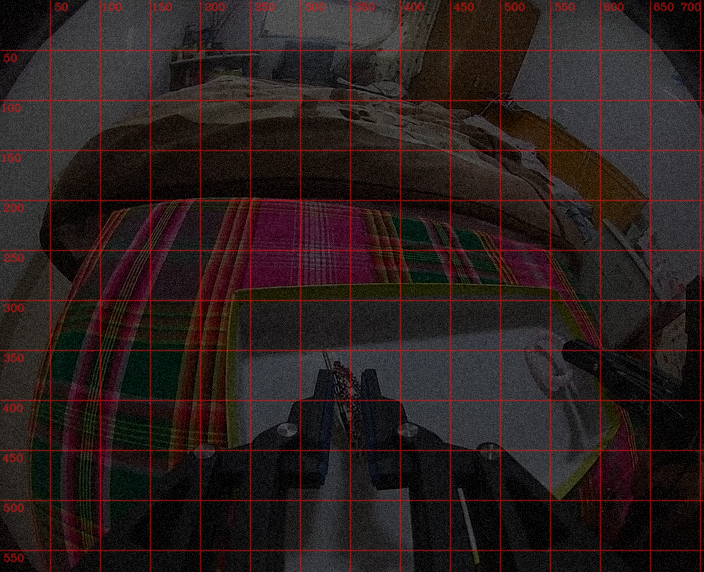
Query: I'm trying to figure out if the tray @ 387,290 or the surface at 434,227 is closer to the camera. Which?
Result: The tray @ 387,290
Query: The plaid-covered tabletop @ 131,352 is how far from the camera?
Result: About 121 millimeters
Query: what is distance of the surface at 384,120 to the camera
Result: About 765 millimeters
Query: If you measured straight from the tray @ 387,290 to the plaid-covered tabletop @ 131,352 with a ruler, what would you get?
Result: About 160 millimeters
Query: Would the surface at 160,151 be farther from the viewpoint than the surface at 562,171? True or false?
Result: False
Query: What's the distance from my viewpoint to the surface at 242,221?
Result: About 208 millimeters
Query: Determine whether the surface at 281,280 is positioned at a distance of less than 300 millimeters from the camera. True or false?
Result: True
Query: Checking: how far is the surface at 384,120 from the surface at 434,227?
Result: About 748 millimeters
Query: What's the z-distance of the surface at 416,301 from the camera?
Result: About 167 millimeters
